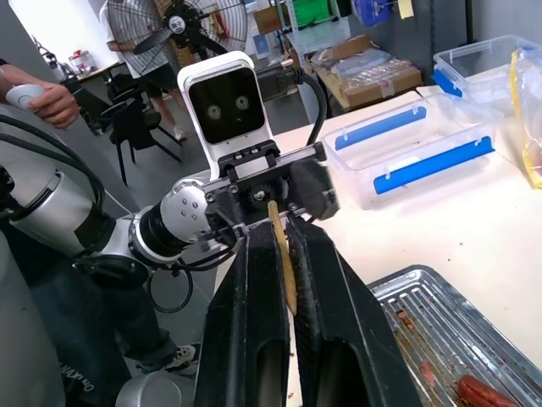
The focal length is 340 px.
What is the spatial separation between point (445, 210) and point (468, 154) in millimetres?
83

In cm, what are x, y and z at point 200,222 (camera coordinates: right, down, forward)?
(-5.7, 1.7, 29.0)

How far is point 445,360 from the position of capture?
0.259 metres

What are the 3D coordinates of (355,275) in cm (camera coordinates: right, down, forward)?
(1.9, 1.5, 7.1)

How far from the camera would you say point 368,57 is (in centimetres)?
117.6

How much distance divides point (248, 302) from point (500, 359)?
275mm

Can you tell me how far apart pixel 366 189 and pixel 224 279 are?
409 mm

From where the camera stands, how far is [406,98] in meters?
0.676

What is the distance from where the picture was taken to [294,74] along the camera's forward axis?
0.679ft

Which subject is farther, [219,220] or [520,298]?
[520,298]

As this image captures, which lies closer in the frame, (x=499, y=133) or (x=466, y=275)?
(x=466, y=275)

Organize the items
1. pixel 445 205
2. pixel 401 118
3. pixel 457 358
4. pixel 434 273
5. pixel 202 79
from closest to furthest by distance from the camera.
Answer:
pixel 202 79, pixel 457 358, pixel 434 273, pixel 445 205, pixel 401 118

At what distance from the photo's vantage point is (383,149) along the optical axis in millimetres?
569

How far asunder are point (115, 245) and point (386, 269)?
28.4 cm

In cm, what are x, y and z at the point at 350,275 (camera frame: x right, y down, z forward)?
(1.8, 1.5, 7.0)

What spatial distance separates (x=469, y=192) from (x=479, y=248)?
0.114m

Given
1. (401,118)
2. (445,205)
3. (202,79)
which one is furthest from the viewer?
(401,118)

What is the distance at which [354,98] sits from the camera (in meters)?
0.967

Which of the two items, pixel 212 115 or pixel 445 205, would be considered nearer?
pixel 212 115

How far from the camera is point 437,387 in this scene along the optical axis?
246 millimetres

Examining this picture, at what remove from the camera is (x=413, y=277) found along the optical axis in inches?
12.92

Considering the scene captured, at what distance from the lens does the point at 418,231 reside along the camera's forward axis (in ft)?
1.329

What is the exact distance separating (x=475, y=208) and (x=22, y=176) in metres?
0.483
